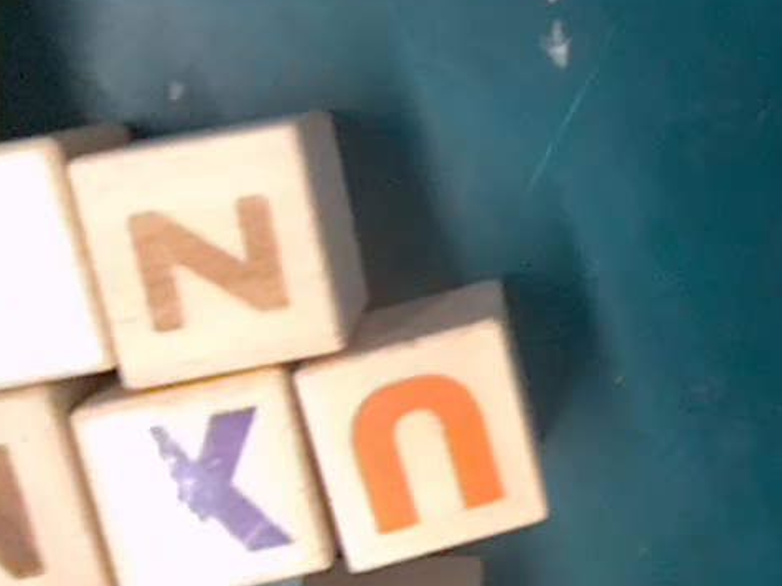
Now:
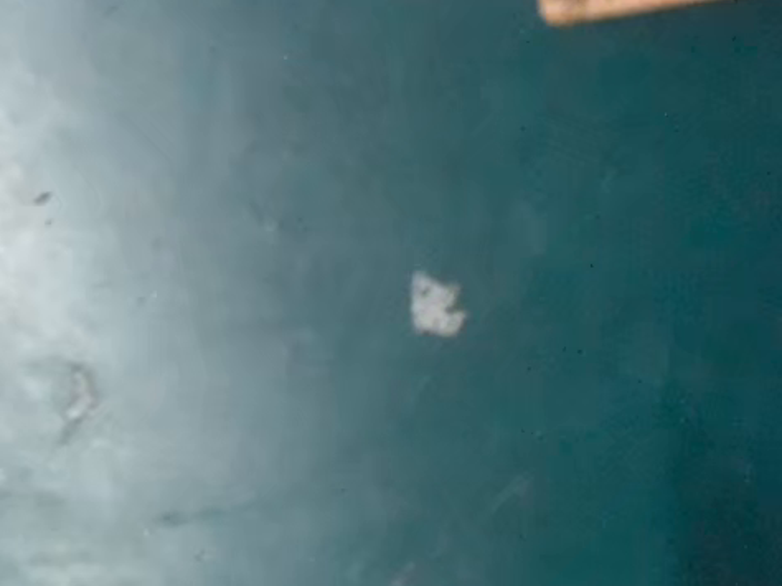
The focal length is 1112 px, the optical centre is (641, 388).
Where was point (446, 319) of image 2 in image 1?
out of view
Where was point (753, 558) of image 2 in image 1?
out of view
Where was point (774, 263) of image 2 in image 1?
out of view
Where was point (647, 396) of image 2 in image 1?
out of view
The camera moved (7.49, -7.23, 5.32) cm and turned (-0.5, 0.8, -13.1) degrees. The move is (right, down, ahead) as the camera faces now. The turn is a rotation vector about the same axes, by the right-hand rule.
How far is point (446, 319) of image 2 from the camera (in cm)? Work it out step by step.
Match in image 1: out of view, so can't triangulate
Estimated depth ≈ 12.0 cm
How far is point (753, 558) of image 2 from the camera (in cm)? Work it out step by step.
Match in image 1: out of view, so can't triangulate
Estimated depth ≈ 13.0 cm
